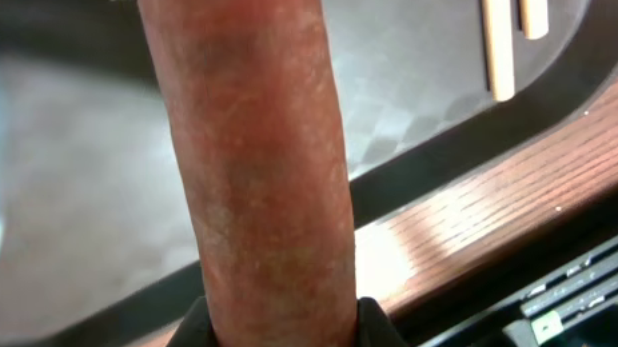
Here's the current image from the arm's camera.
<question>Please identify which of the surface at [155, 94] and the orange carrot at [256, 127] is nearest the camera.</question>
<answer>The orange carrot at [256, 127]</answer>
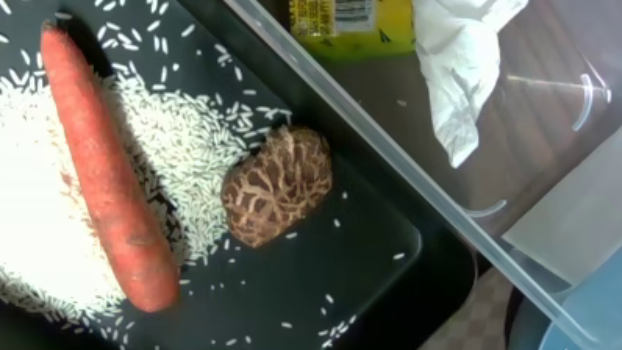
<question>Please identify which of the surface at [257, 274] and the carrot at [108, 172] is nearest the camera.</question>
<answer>The carrot at [108, 172]</answer>
